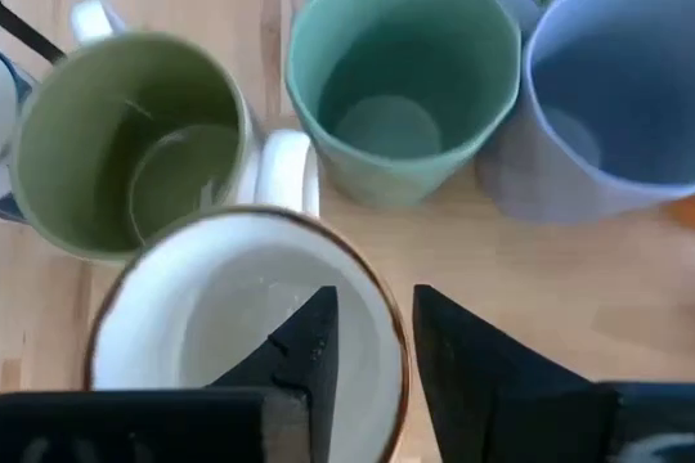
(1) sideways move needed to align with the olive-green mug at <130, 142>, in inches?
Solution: left 4.8 in
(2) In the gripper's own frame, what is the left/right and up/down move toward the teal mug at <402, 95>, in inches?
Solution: right 1.0 in / up 1.8 in
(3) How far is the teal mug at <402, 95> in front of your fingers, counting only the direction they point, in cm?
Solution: roughly 16.0 cm
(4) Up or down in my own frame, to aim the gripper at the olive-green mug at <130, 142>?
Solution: up
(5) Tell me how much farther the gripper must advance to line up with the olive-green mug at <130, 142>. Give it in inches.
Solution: roughly 5.0 in
